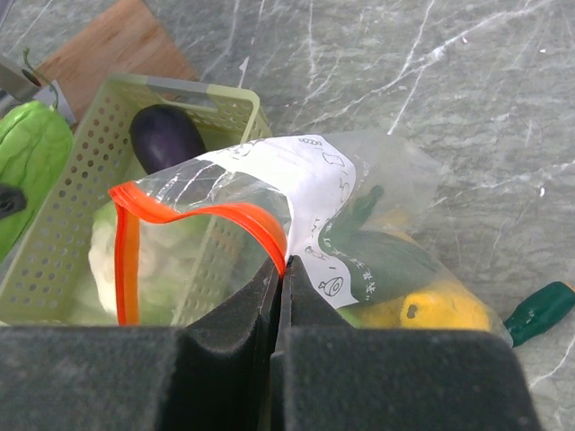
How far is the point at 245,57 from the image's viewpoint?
0.501 metres

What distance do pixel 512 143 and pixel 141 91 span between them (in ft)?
1.294

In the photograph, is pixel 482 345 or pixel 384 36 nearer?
pixel 482 345

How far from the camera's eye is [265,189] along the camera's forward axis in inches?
5.80

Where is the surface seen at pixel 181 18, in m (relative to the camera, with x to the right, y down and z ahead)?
(-0.152, -0.283, 0.559)

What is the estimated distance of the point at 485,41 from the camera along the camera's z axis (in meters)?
0.407

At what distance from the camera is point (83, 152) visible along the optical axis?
1.439ft

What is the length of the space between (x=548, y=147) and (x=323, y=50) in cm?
26.7

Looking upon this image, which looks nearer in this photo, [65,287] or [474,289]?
[474,289]

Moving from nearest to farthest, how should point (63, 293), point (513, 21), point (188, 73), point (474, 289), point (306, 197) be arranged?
point (306, 197)
point (474, 289)
point (513, 21)
point (63, 293)
point (188, 73)

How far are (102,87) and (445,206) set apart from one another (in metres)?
0.387

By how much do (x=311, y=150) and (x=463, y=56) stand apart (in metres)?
0.333

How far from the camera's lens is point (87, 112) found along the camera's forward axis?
1.421ft

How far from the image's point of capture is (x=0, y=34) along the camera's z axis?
68.6 centimetres

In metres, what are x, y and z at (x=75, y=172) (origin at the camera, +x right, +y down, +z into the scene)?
(-0.235, -0.047, 0.438)

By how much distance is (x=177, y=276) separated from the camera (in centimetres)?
38.5

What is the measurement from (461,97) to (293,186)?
1.078 feet

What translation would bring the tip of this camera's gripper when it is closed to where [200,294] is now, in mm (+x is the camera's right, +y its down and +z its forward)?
(-77, 54, 207)

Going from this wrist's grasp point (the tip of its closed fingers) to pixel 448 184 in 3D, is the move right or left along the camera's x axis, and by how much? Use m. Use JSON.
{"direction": "right", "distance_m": 0.159}

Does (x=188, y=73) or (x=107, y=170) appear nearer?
(x=107, y=170)

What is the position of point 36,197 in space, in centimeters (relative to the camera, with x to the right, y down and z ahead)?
(-15.4, -1.1, 24.2)

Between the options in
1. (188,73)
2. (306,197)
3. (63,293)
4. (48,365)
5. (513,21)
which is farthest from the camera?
(188,73)

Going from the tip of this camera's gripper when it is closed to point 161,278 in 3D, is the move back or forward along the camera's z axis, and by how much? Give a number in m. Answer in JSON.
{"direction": "forward", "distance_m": 0.235}

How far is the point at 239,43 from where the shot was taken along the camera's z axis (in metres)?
0.511

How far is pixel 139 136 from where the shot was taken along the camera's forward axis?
42.2 centimetres

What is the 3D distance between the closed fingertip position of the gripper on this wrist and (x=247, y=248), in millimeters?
271

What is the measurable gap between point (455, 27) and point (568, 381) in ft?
1.193
